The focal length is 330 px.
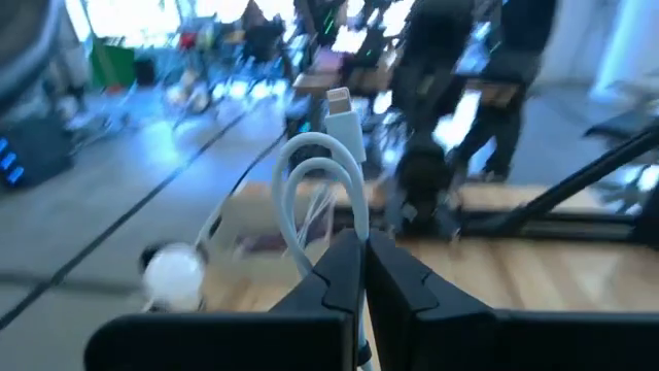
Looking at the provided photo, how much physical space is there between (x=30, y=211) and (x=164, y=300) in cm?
292.1

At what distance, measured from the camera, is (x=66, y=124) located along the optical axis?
135.66 inches

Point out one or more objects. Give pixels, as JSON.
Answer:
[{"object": "plug", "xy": [340, 103]}, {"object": "blue cable", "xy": [289, 194]}]

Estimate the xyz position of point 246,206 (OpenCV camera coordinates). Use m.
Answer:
(-0.152, 0.032, 0.598)

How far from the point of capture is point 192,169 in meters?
2.915

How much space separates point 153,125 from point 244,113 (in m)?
1.102

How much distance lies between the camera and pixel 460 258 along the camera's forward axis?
20.93 inches

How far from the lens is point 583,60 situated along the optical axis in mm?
4262

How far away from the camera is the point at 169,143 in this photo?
136.20 inches

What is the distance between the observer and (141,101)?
4428 mm

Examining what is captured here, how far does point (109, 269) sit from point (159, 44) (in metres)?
3.671

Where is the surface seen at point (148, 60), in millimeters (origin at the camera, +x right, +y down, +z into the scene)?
(-2452, -1719, 4433)

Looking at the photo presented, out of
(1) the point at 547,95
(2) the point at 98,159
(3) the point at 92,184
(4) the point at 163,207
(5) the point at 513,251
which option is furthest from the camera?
(1) the point at 547,95

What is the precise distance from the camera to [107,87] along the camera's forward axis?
453.7 cm

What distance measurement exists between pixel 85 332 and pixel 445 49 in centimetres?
183.0

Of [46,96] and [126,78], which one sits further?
[126,78]

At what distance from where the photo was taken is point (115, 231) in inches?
85.04

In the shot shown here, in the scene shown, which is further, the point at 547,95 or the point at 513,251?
the point at 547,95
